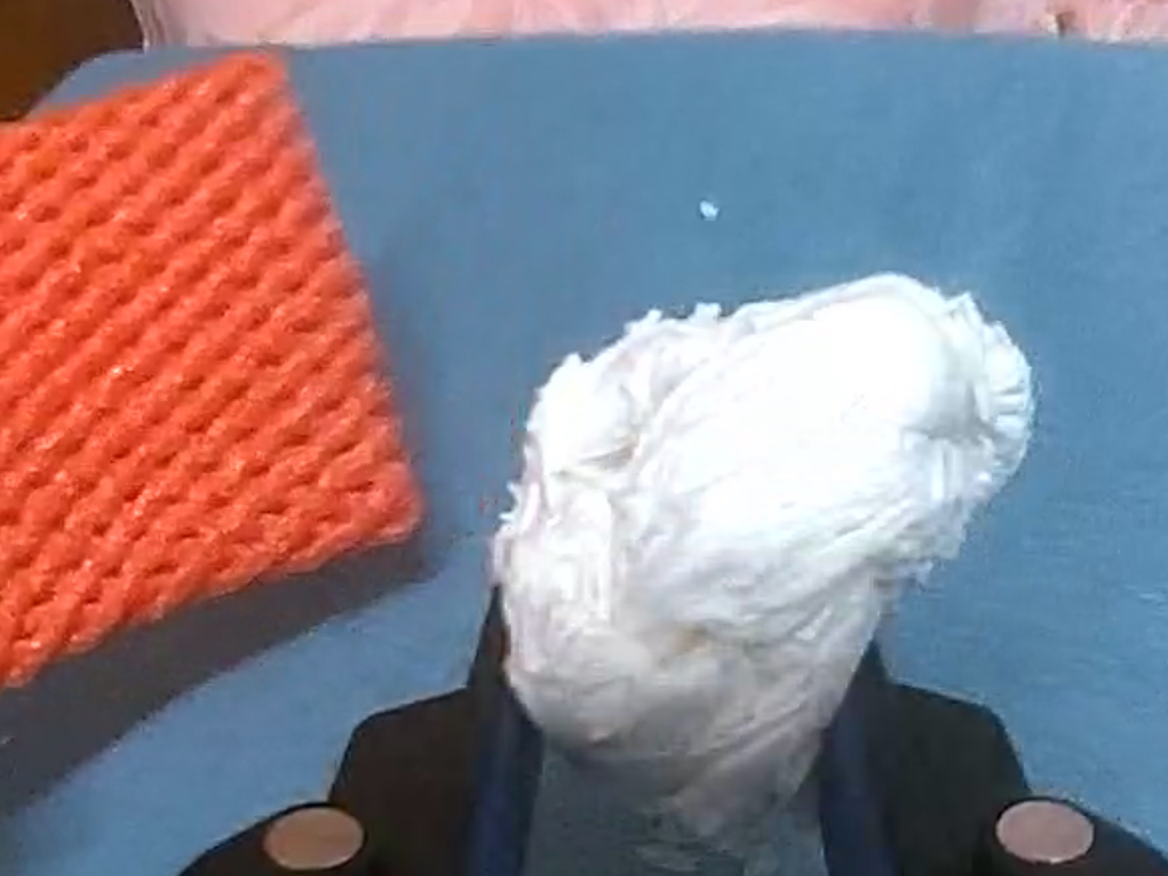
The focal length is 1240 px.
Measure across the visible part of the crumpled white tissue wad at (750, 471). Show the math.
Actual span ≈ 4.8 cm
Edges: (570, 749), (878, 275)
Apparent span = √((878 - 570)² + (749 - 275)²) = 565 px
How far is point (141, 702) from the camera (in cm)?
23.8
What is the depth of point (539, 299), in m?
0.296
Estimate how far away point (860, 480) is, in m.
0.095
